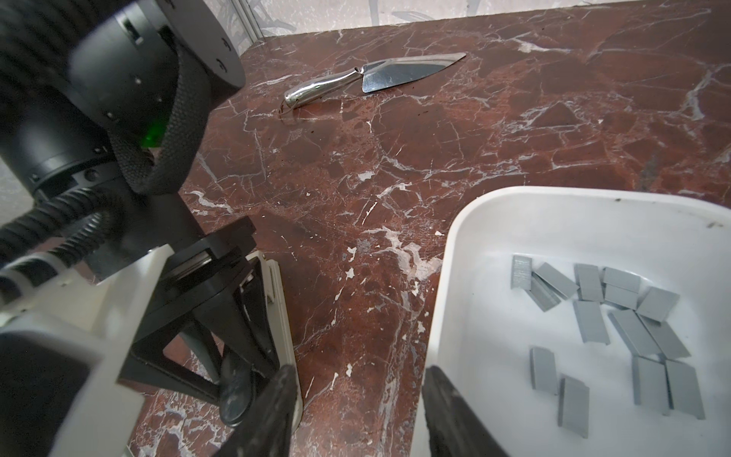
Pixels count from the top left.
How much should the hand move in the plane perpendicular to the gripper's axis to point right at the white oval plastic tub near (661, 237), in inches? Answer in JSON. Positive means right and down. Answer: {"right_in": 7.7, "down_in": -0.4}
Along the gripper's forward direction, how far do the fingertips have left to the white oval plastic tub near (661, 237), in inches? Answer in JSON. Answer: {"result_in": 3.1}
